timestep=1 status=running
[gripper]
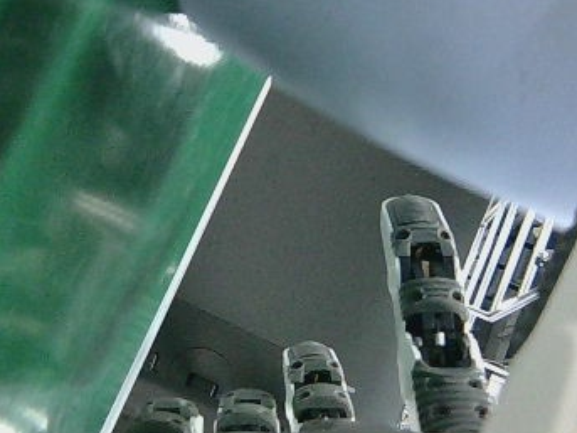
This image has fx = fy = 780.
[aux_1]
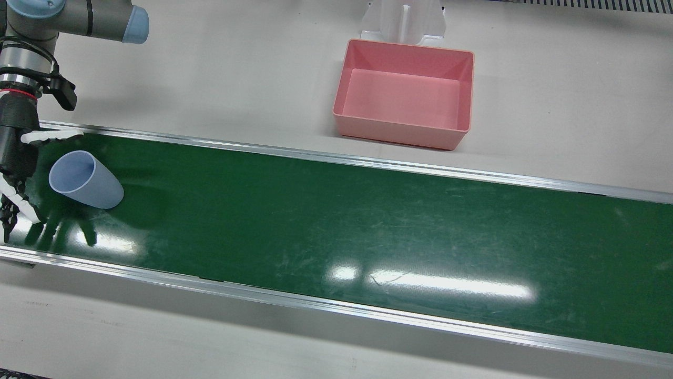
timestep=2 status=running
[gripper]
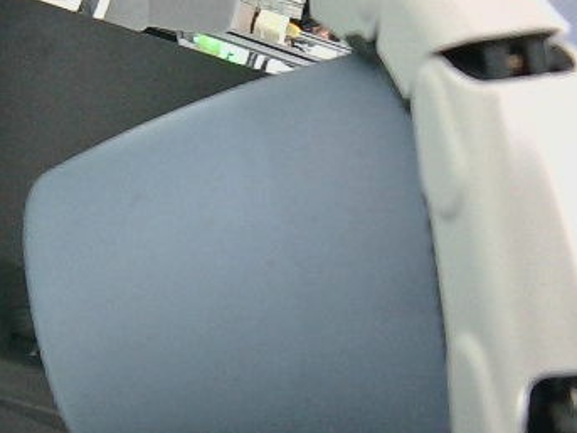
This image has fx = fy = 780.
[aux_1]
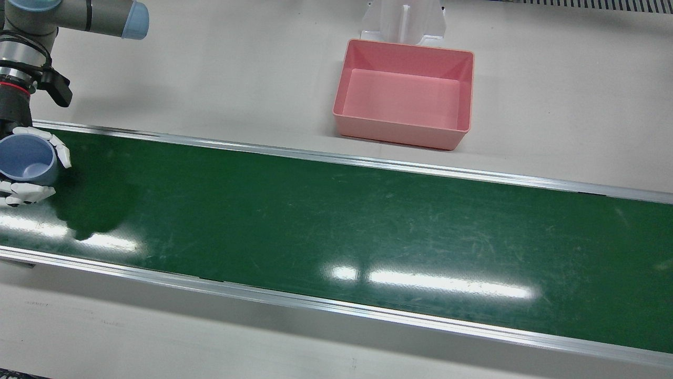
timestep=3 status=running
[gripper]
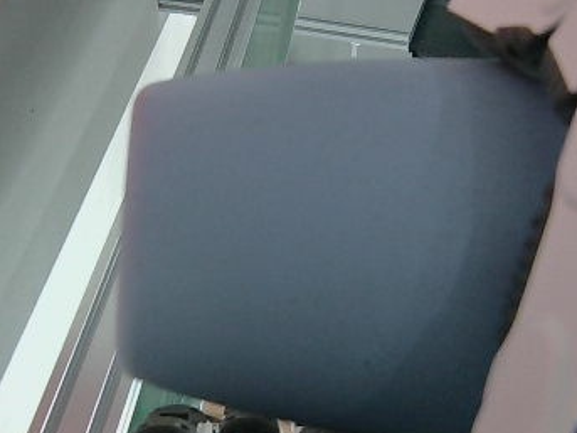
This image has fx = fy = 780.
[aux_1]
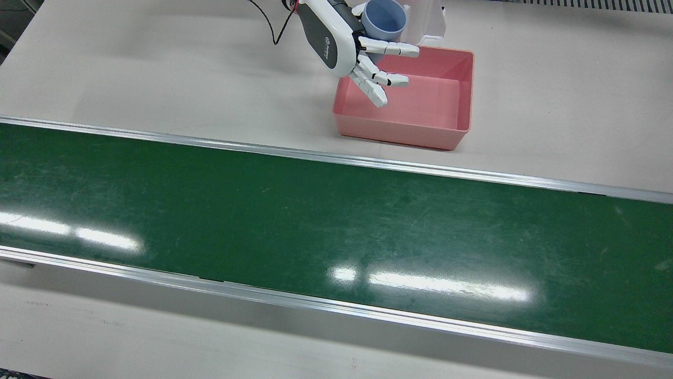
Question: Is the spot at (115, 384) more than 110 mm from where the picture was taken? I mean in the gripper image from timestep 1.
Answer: Yes.

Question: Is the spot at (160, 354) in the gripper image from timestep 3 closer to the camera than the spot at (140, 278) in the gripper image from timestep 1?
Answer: Yes.

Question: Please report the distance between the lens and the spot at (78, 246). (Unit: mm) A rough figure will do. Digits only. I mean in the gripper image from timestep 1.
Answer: 164

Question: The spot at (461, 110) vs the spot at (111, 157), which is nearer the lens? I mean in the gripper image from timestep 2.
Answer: spot at (461, 110)

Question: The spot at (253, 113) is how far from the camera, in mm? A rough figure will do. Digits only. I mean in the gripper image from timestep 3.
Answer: 113

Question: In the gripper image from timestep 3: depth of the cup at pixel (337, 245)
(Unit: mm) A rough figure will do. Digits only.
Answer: 106

